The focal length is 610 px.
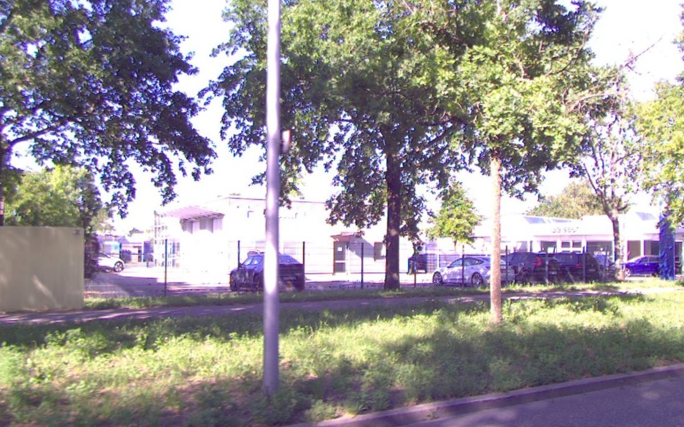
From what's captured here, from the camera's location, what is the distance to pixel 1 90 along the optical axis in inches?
496

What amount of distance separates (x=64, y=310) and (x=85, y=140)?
6677 mm

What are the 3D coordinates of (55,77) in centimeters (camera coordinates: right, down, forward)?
(-642, -291, 1361)

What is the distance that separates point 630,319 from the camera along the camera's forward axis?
10737mm

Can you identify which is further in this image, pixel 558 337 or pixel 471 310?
pixel 471 310

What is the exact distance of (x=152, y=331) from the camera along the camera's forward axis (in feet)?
30.0

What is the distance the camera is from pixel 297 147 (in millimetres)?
20317

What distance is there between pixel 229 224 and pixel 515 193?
1836cm

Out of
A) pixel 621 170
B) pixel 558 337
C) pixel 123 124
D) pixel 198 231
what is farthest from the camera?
pixel 198 231

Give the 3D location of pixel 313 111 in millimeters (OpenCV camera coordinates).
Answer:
(-874, -2915, 18231)

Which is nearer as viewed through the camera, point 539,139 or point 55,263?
point 539,139

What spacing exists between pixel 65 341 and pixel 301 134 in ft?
43.5

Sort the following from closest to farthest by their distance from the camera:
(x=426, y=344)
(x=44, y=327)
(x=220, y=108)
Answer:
(x=426, y=344), (x=44, y=327), (x=220, y=108)

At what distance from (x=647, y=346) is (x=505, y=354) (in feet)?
7.33

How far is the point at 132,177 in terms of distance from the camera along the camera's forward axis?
681 inches

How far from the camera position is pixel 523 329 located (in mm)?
9188

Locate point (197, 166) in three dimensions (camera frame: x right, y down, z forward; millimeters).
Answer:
(-4181, -1288, 17530)

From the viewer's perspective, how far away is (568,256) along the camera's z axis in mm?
29288

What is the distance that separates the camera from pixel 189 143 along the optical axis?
16906 mm

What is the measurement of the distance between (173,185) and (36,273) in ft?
15.9

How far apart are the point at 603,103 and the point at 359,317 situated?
5.53 meters

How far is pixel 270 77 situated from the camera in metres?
5.71

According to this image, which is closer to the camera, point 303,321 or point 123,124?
point 303,321
